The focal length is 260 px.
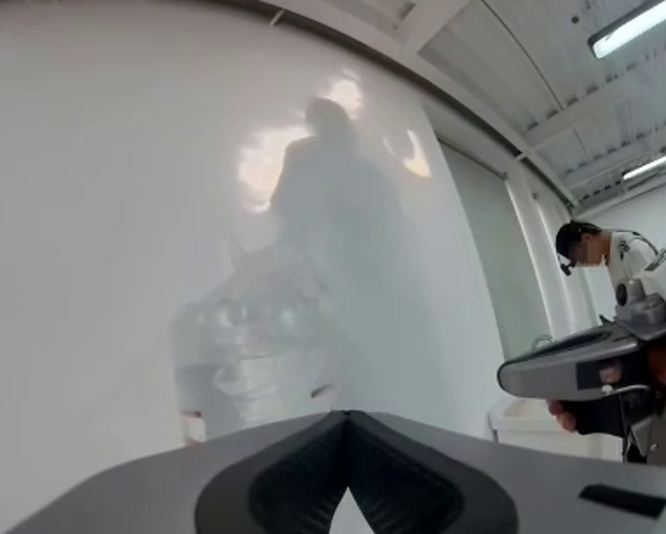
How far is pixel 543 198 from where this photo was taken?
2.97 meters

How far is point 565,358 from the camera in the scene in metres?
0.14

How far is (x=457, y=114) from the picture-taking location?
184.4 cm

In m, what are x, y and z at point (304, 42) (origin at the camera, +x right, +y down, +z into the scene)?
(-0.158, -1.164, 1.152)

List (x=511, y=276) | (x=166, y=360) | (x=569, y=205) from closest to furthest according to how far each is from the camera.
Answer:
(x=166, y=360) < (x=511, y=276) < (x=569, y=205)

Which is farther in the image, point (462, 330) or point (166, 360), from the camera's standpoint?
point (462, 330)

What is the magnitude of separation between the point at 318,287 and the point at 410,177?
2.988 feet

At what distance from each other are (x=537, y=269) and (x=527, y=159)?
1.35 m

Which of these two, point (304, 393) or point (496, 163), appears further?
point (496, 163)

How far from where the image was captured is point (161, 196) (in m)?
0.57

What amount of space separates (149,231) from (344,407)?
623 mm

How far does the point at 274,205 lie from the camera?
0.72 m

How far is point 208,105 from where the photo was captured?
728mm

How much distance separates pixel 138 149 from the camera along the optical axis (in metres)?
0.57

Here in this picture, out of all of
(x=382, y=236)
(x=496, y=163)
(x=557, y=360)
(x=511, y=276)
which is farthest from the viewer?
(x=496, y=163)

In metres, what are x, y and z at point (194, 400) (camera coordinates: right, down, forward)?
(-0.186, 0.174, 0.304)

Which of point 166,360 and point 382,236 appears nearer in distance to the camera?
point 166,360

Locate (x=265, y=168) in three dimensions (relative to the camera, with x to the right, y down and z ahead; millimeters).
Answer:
(-198, -292, 751)

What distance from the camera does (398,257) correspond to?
895mm

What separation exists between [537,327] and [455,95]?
1.90 metres

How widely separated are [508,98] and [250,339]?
9.231 feet

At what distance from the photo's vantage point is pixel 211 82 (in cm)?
76.6

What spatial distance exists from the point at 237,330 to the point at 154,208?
0.43 m
